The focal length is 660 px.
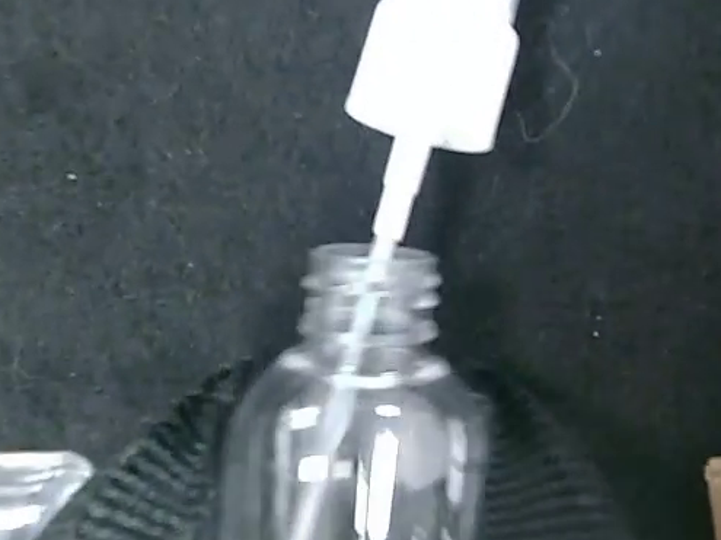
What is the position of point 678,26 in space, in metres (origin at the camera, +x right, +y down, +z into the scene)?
(0.055, -0.042, 0.117)

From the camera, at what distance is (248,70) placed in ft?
0.386

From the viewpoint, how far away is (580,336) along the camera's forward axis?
13.0 cm

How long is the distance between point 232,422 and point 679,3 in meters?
0.105

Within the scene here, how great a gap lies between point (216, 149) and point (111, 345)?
44 mm

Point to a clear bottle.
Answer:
[350, 451]

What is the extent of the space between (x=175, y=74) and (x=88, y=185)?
2.6 centimetres

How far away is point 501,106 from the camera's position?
120 mm

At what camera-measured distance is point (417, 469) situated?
10.7 cm

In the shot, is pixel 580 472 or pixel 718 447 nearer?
pixel 580 472

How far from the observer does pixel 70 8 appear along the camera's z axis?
11.6cm

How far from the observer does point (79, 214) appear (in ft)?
0.408

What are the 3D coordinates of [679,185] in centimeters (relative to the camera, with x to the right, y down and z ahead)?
(5.8, -1.5, 12.3)

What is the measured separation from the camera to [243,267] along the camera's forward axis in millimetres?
125

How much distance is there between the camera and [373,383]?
0.355ft

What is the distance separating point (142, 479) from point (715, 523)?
0.114 meters

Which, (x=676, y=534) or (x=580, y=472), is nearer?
(x=580, y=472)
